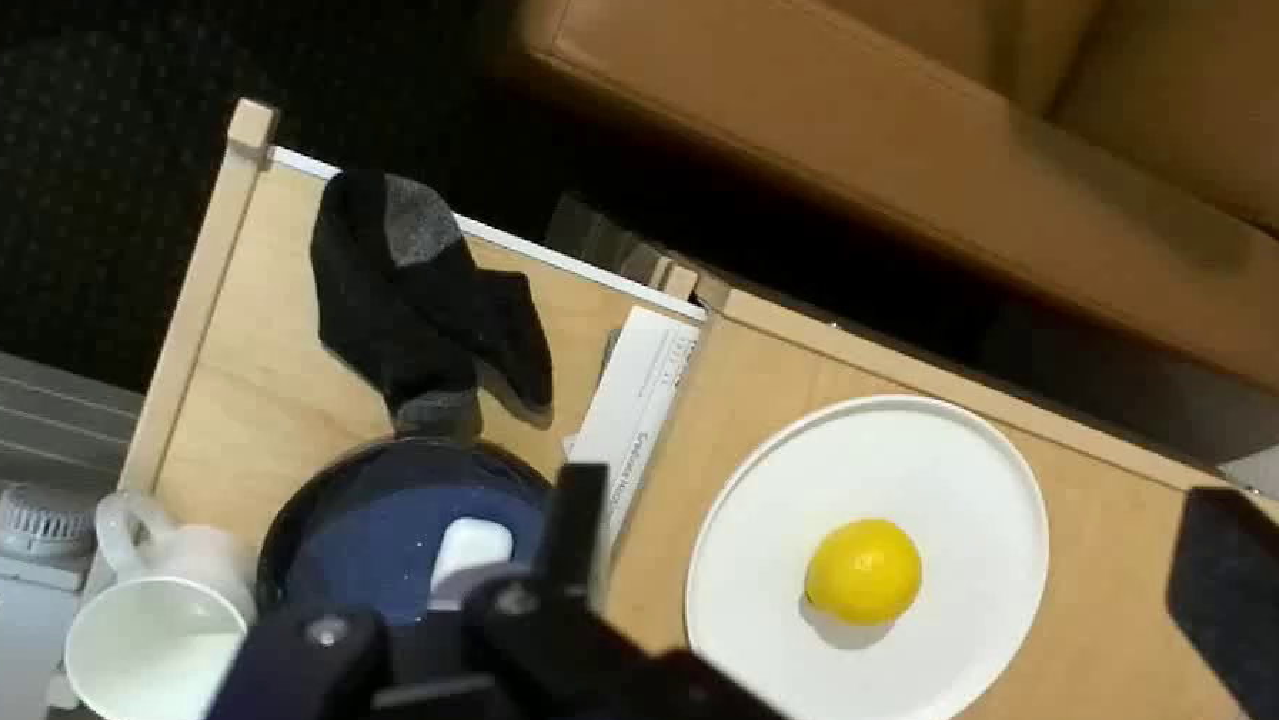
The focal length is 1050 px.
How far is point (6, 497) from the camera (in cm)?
72.1
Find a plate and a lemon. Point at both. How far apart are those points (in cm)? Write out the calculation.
Plate: at (900, 459), depth ~ 70.9 cm
Lemon: at (867, 562), depth ~ 66.2 cm
Difference in the image plane ~ 6.8 cm
Depth difference = 70.9 - 66.2 = 4.7 cm
Total distance = sqrt(difference in the image plane**2 + depth difference**2) = sqrt(6.8**2 + 4.7**2) = 8.3 cm
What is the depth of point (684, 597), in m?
0.70
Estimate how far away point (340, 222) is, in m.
0.60
